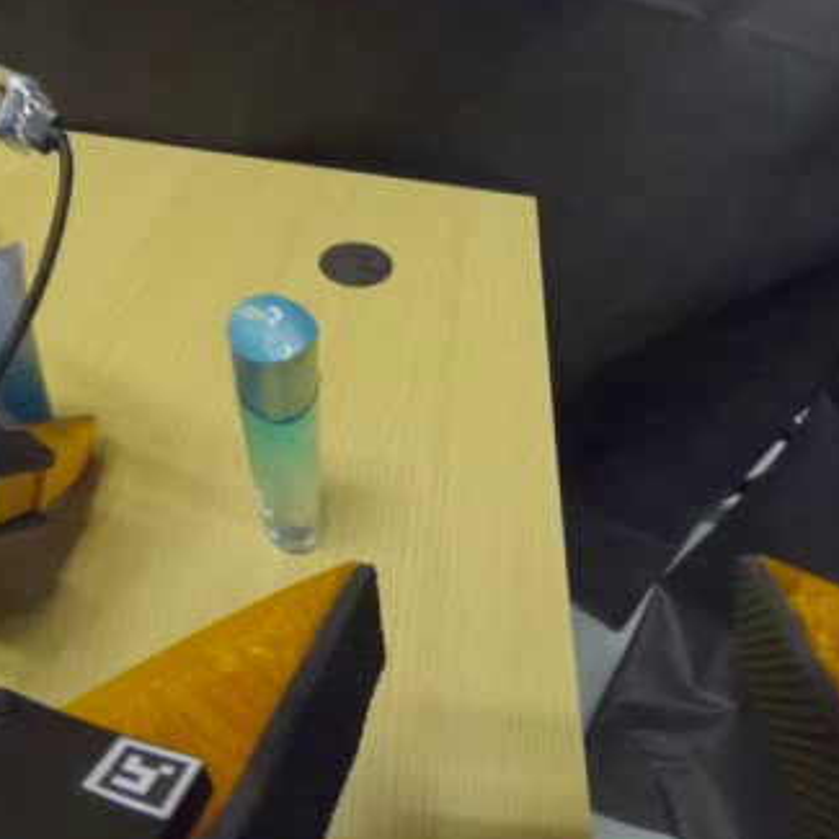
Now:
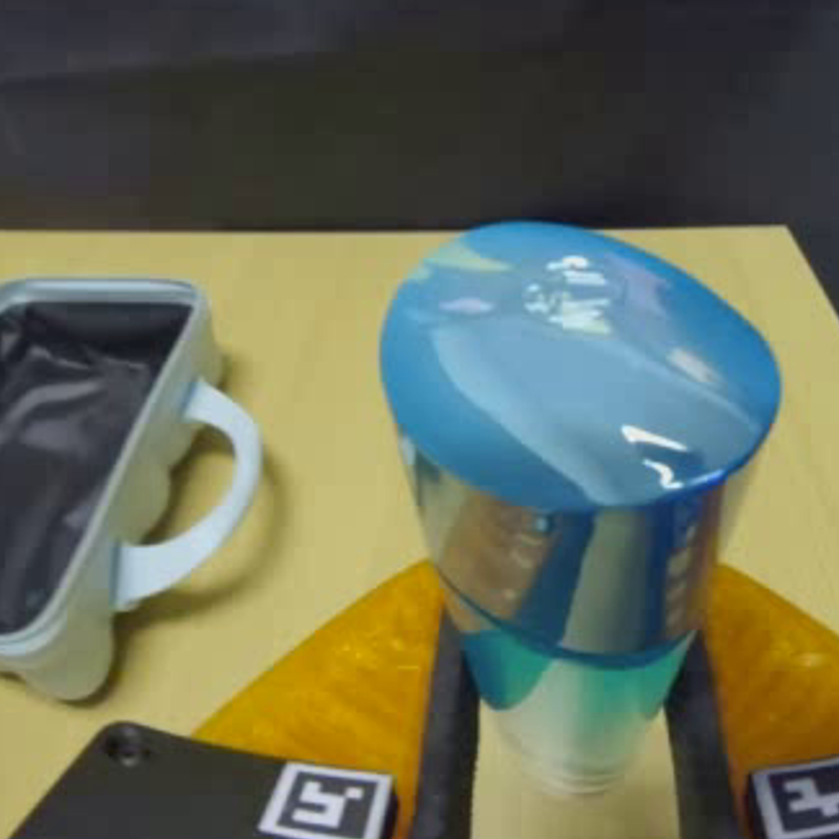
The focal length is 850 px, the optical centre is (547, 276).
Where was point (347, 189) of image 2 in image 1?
[122, 102]
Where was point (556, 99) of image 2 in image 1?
[317, 38]
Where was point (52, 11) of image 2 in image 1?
out of view
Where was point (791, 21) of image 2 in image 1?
out of view
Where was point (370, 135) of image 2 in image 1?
[147, 52]
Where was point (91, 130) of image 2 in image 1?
out of view
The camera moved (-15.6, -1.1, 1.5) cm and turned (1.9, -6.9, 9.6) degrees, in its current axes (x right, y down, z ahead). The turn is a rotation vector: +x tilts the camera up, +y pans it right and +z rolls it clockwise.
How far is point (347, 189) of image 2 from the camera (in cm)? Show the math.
In image 1: (122, 102)
Lens distortion: too large to triangulate
Estimated depth ≈ 76.2 cm
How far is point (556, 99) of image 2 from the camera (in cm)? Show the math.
In image 1: (317, 38)
Lens distortion: too large to triangulate
Estimated depth ≈ 70.6 cm
